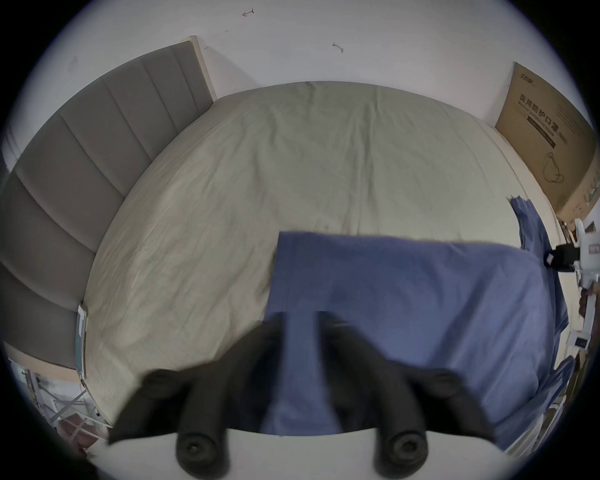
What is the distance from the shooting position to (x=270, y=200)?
0.220 meters

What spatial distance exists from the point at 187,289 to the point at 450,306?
28.9 centimetres

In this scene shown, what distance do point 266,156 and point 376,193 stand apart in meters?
0.184

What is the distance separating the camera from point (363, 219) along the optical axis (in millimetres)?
194

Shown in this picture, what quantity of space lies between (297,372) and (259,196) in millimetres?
206

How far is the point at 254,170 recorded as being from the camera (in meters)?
0.255

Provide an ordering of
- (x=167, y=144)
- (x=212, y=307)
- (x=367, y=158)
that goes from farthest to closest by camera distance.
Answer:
(x=167, y=144), (x=367, y=158), (x=212, y=307)

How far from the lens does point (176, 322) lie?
0.511 ft

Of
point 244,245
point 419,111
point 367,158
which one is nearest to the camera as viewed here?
point 244,245

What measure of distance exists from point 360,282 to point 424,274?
0.234 ft

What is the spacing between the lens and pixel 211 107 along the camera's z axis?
0.549m

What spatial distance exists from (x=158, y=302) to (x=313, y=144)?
332 millimetres

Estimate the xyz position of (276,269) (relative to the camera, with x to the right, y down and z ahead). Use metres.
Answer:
(-0.024, 0.029, 0.174)

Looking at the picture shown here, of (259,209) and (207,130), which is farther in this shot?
(207,130)

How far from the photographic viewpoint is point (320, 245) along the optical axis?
0.593ft

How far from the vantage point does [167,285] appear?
0.179 metres

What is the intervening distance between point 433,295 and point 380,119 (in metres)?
0.378

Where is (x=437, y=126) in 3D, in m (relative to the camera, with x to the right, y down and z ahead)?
(0.360, -0.301, 0.311)

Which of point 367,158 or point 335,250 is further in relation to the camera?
point 367,158

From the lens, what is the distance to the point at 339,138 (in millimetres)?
280

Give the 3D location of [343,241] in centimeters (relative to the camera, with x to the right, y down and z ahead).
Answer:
(4.5, 0.0, 18.0)

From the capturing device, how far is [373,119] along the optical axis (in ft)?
1.043

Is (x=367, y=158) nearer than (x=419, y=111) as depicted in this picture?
Yes
